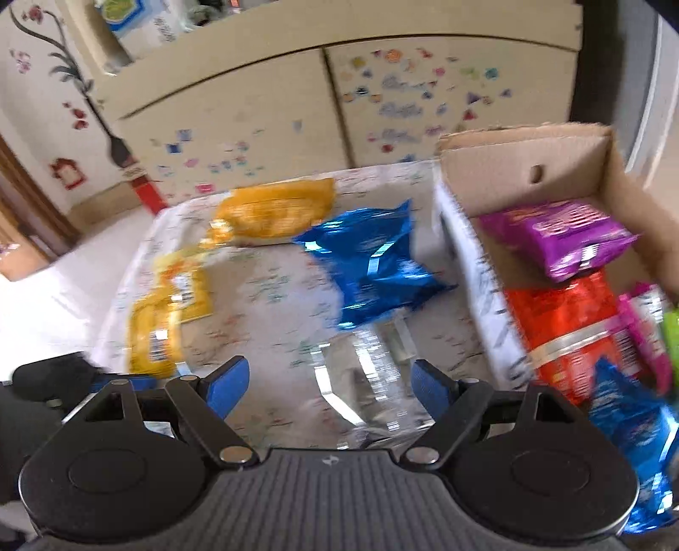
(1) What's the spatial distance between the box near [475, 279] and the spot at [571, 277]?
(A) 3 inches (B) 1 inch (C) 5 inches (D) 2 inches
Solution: A
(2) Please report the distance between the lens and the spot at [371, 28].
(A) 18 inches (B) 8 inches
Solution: B
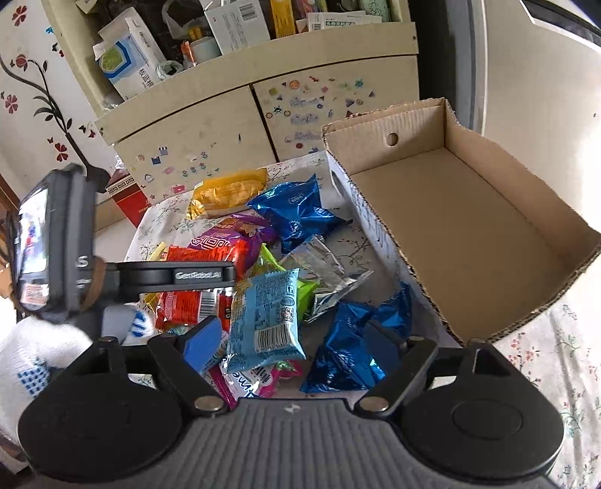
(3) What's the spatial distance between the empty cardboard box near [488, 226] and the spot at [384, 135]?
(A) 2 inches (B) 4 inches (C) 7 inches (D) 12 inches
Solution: C
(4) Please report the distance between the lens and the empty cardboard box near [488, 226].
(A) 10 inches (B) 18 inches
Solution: A
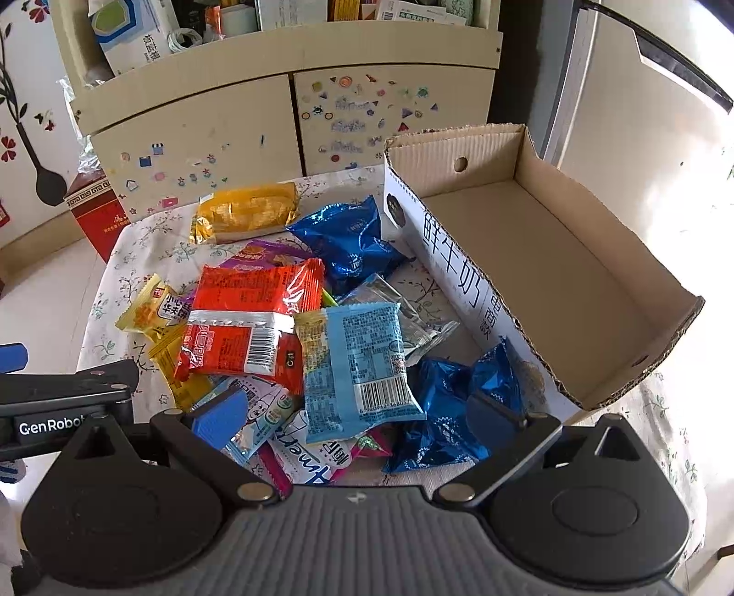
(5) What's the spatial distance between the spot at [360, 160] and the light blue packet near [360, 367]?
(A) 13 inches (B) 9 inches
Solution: A
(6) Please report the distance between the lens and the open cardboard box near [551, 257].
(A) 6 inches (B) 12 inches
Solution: B
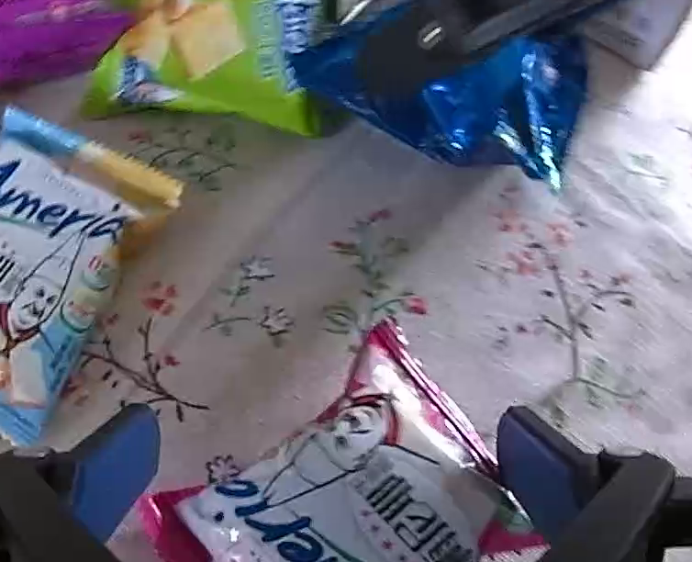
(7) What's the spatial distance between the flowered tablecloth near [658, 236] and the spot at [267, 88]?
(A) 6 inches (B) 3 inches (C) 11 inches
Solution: A
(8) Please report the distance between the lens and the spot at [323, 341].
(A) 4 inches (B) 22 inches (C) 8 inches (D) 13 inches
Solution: C
